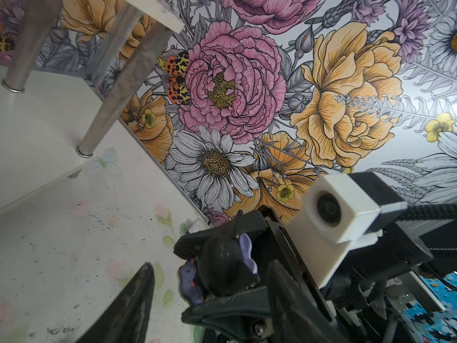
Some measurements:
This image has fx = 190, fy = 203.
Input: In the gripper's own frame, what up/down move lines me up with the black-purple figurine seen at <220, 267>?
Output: 2.1 cm down.
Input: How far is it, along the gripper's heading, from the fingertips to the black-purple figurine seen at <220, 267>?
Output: ~2.0 cm.
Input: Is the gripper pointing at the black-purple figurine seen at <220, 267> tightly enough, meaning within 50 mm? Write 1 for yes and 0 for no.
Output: 1
